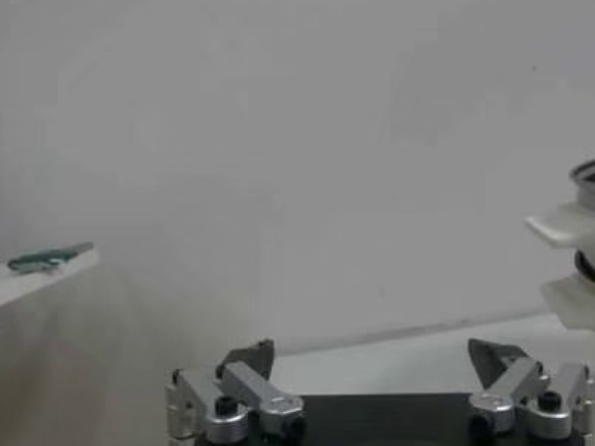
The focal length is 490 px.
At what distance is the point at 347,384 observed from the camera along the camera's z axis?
579mm

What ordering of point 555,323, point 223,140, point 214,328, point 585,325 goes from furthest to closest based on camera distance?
point 214,328, point 223,140, point 555,323, point 585,325

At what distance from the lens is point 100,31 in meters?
0.692

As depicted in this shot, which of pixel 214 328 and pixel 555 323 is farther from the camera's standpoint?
pixel 214 328

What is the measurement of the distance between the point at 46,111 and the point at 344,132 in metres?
0.424

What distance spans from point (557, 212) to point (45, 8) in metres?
0.697

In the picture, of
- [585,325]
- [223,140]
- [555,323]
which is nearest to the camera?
[585,325]

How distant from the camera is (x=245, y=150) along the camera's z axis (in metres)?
0.682

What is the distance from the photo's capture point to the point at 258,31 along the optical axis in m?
0.651

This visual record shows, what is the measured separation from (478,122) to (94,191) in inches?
21.45

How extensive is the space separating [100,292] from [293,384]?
1.111 ft

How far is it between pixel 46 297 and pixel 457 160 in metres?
0.640

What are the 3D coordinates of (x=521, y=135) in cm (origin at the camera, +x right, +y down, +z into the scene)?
(28.9, -11.3, 60.8)

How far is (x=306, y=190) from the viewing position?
2.217ft

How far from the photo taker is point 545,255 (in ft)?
2.062

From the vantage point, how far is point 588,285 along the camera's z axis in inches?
13.09

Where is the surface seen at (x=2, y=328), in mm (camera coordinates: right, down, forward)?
(-458, 165, 801)

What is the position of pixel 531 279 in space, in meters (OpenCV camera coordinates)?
(0.320, 0.077, 0.637)

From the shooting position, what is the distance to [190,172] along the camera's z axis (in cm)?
70.2

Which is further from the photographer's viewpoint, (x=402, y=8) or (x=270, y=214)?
(x=270, y=214)

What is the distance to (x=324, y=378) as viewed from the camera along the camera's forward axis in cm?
60.9

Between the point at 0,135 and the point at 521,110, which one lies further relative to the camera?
the point at 0,135

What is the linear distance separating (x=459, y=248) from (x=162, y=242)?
1.383ft
